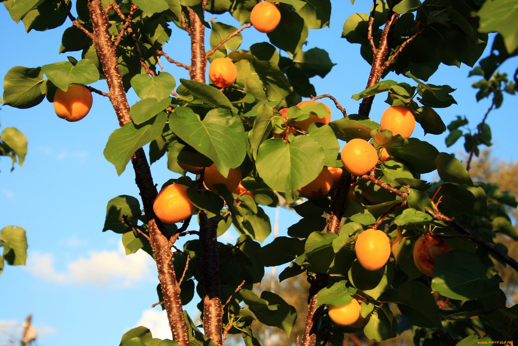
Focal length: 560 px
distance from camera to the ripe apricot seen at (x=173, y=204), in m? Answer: 0.601
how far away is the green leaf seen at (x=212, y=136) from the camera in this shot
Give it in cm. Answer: 57.1
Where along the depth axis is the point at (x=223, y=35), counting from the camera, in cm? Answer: 89.3
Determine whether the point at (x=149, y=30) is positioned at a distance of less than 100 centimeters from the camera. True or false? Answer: true
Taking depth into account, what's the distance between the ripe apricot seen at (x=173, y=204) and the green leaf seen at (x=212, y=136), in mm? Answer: 89
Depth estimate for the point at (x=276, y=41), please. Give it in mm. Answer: 881
